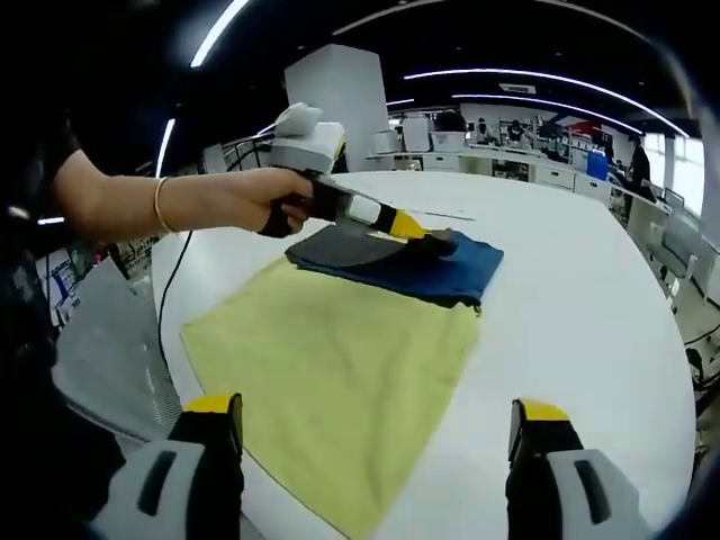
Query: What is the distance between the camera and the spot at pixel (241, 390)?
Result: 19.5 centimeters
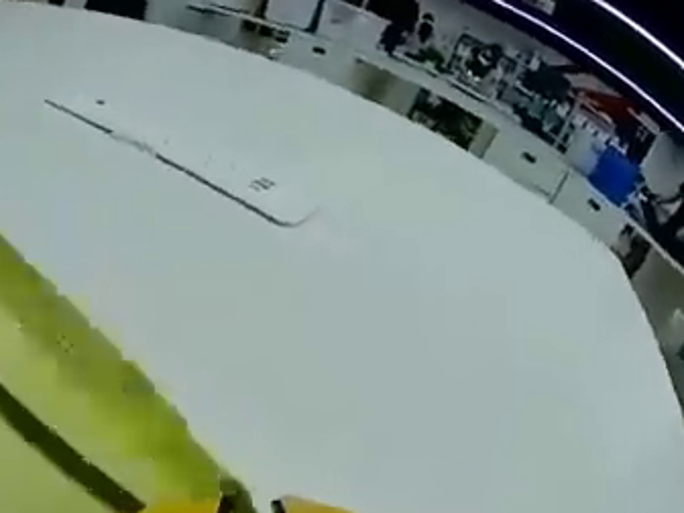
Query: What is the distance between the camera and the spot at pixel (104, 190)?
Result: 24.0 centimeters
